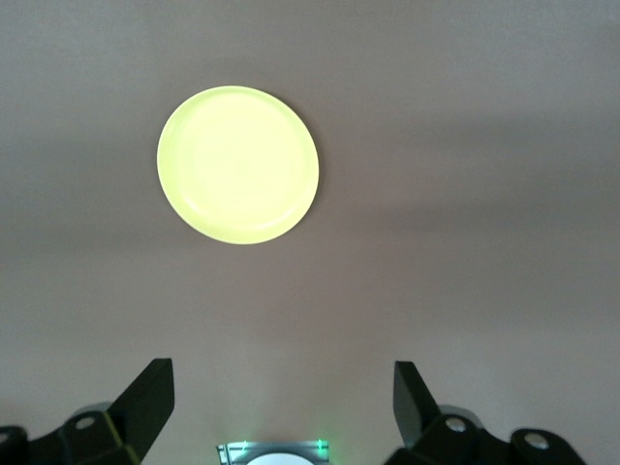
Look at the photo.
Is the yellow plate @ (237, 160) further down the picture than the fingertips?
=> No
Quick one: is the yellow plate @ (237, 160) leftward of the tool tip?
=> Yes
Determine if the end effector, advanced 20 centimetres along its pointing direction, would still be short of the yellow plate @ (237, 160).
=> Yes
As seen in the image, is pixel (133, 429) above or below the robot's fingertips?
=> Below
